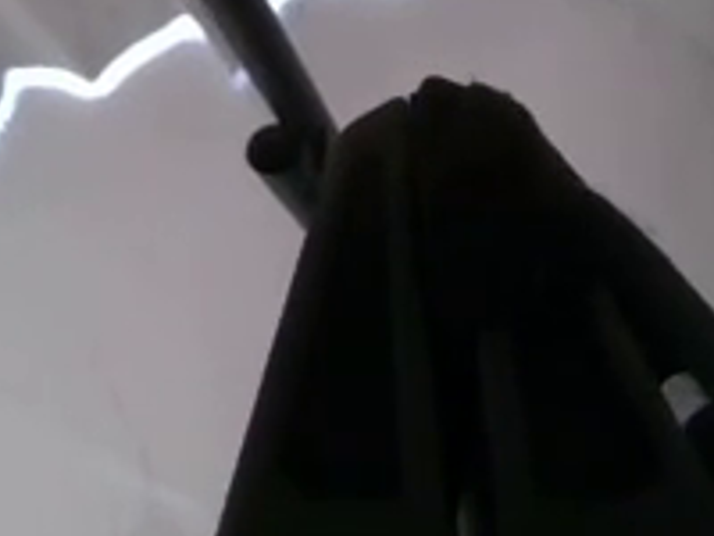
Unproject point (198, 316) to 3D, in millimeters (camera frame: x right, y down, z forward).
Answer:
(-175, 51, 1288)

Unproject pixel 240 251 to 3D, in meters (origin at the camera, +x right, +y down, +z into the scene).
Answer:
(-0.130, -0.019, 1.301)

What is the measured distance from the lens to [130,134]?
138.6 centimetres

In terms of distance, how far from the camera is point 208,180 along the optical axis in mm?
1340

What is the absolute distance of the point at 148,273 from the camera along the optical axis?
1321mm

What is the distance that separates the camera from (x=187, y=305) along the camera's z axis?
1.29 m

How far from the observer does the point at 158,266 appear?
4.333 feet

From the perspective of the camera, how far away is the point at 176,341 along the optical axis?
1.28m

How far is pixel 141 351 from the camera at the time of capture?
1.29 metres

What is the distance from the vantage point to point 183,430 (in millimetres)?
1249

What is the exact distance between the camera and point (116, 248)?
1.34 metres

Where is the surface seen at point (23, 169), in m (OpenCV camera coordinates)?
(-0.407, -0.120, 1.405)
